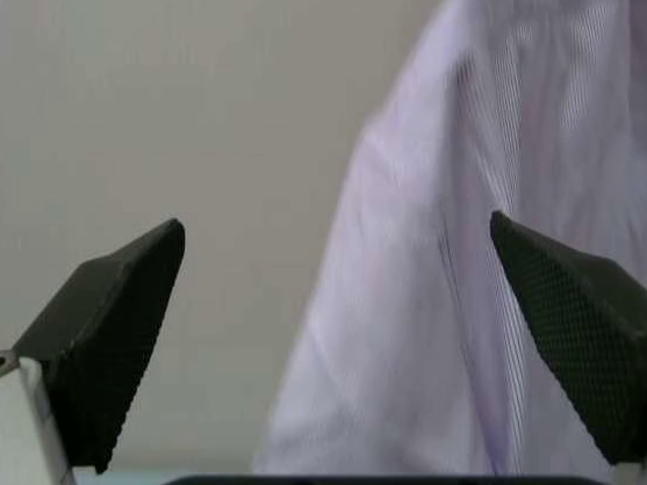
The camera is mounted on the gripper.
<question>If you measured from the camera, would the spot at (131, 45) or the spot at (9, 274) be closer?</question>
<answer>spot at (131, 45)</answer>
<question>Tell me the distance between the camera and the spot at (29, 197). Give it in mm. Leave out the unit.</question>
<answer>513</answer>
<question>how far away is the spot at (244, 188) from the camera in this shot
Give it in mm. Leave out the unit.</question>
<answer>527</answer>
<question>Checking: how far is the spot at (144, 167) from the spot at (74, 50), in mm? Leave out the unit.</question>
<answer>136</answer>
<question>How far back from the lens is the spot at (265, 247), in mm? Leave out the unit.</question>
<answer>547</answer>
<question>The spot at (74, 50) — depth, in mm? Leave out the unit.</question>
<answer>461</answer>
